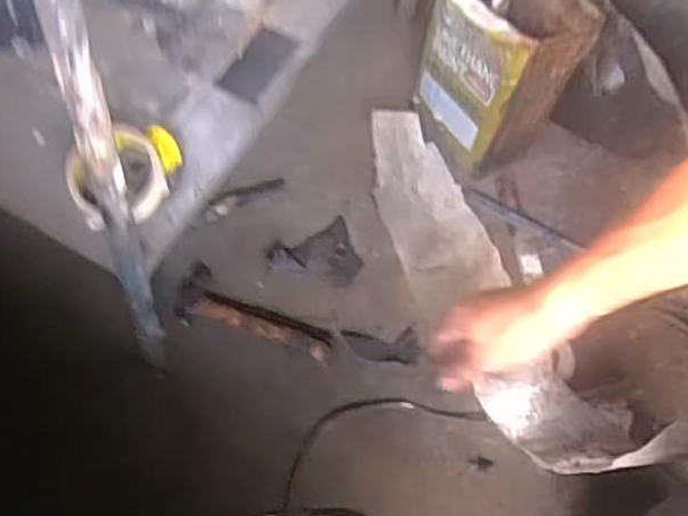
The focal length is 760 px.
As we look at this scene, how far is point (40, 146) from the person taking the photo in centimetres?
72.0

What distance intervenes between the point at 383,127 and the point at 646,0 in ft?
1.41

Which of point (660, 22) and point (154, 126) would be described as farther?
point (660, 22)

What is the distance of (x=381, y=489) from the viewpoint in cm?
86.6

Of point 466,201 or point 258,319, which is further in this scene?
point 466,201

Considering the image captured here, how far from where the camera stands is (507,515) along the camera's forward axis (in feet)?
2.83

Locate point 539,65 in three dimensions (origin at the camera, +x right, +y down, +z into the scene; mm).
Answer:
(213, -213, 908)

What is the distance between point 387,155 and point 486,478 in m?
0.43

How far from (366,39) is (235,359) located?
1.664 ft

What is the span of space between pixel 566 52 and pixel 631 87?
0.08 meters

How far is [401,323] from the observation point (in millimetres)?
958

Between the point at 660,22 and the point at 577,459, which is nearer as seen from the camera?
the point at 577,459

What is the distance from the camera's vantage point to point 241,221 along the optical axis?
99.1 centimetres

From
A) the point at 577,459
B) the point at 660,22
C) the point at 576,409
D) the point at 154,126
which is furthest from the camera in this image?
the point at 660,22

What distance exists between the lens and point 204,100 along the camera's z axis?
774 millimetres

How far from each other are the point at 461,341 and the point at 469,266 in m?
0.38

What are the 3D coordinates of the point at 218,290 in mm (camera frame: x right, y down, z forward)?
(-157, 41, 942)

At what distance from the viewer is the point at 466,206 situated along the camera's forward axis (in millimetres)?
1041

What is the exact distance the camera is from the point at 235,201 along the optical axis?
1.00 metres

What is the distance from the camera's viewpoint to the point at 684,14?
1133mm

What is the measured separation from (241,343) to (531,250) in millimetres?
390

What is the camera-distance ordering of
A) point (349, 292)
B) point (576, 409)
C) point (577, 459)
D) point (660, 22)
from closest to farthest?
1. point (577, 459)
2. point (576, 409)
3. point (349, 292)
4. point (660, 22)

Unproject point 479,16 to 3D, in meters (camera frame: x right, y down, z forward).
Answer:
(0.148, -0.270, 0.910)
